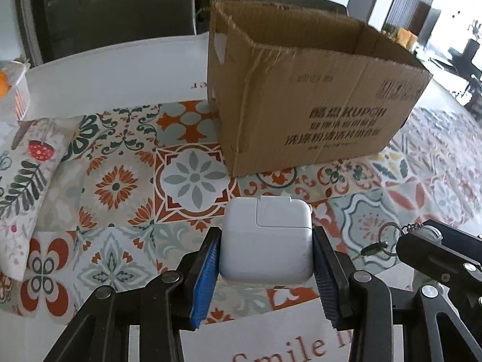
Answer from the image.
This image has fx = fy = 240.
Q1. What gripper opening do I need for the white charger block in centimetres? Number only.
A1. 4.3

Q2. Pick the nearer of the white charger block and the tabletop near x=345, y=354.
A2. white charger block

